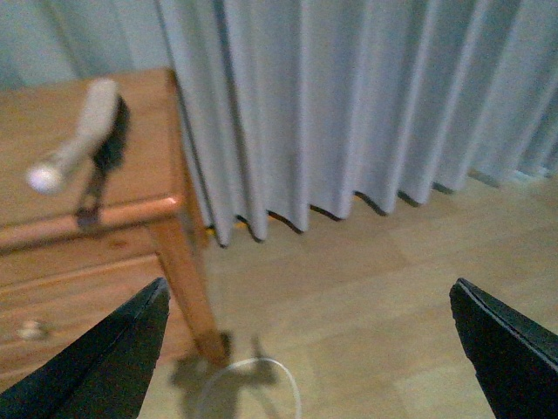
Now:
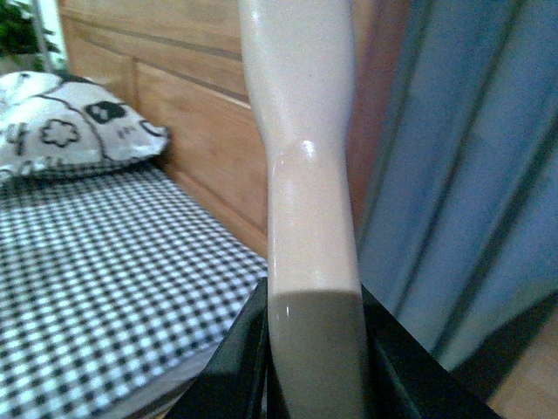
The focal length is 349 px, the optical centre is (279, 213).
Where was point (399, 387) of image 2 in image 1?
on the gripper
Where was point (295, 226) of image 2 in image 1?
moved
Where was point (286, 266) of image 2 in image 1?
moved
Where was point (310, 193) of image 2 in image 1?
moved
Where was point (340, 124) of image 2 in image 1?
moved
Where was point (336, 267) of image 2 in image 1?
moved
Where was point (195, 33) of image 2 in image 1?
out of view
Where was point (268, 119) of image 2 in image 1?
moved
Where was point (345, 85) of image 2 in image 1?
moved
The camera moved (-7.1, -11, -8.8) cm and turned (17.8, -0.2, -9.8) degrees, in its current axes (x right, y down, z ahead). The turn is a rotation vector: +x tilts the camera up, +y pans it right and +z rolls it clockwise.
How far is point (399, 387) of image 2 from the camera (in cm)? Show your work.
Match in image 1: it moves with the camera, so can't triangulate
Depth ≈ 6.3 cm
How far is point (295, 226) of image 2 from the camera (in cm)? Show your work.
Match in image 1: it moved, so can't triangulate
Depth ≈ 8.5 cm
